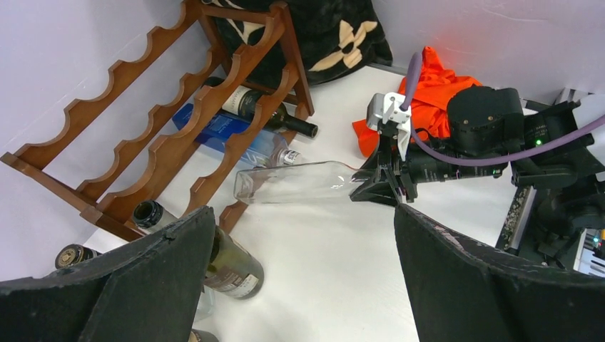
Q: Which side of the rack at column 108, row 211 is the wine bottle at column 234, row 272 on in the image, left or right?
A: Right.
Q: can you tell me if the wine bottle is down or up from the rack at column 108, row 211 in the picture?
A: Down.
